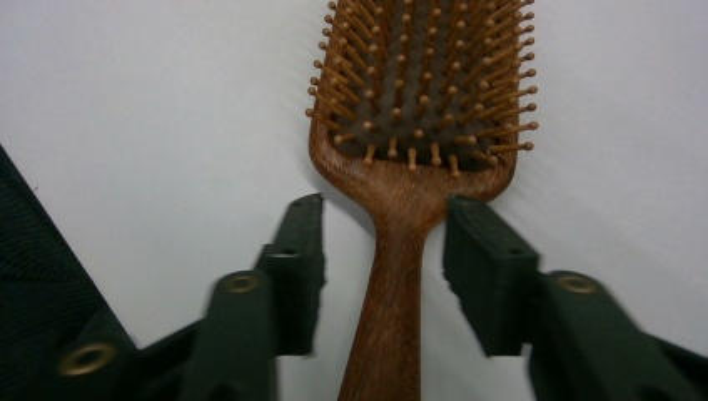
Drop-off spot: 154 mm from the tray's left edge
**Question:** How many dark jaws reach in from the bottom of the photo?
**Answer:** There are two dark jaws.

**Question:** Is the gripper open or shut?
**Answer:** Open

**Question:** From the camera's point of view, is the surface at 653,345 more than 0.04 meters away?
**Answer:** yep

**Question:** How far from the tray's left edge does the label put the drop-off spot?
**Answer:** The label puts the drop-off spot 154 mm from the tray's left edge.

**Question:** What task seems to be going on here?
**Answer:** A gripper seems to be lining up to pick up a wooden hairbrush.

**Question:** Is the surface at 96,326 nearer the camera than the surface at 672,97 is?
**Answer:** yep

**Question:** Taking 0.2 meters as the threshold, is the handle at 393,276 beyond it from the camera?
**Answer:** nope

